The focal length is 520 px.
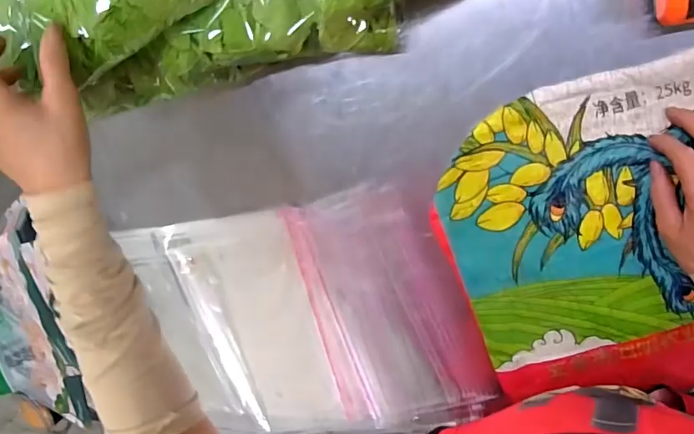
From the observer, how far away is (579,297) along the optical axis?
42.1 cm

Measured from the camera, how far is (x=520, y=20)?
369mm

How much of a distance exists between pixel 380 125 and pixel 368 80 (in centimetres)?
3.9

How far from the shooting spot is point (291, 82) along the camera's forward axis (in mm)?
448

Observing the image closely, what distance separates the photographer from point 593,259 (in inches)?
16.01

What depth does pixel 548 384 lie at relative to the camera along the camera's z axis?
45.5 centimetres

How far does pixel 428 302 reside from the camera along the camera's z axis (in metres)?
0.469

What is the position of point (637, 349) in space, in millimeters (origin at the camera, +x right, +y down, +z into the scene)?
(265, 134, 417)

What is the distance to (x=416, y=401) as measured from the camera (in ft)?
1.658

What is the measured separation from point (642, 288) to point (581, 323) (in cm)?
6.4

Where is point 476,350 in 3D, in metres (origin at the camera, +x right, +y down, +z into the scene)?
(0.119, 0.129, 0.468)

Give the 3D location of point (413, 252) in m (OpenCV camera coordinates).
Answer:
(0.059, 0.032, 0.456)

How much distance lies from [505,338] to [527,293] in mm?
49

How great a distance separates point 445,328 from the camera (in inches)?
18.60

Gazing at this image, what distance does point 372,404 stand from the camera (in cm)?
51.9
